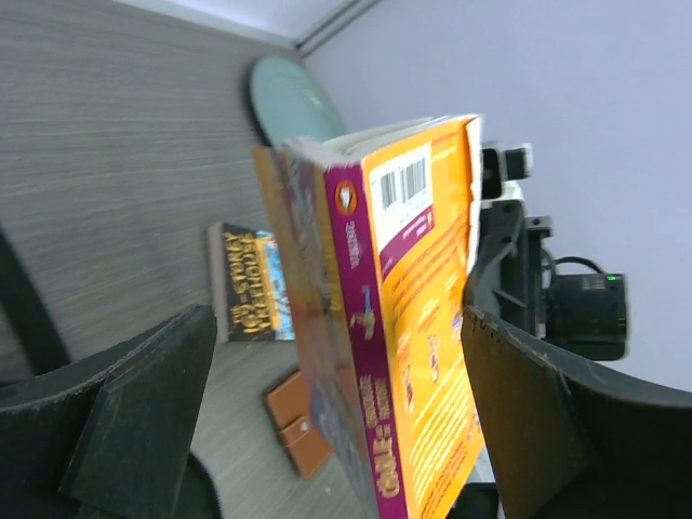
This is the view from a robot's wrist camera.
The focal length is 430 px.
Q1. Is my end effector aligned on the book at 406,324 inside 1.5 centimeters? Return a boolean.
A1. False

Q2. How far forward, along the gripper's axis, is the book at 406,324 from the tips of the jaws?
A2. 0.5 centimeters

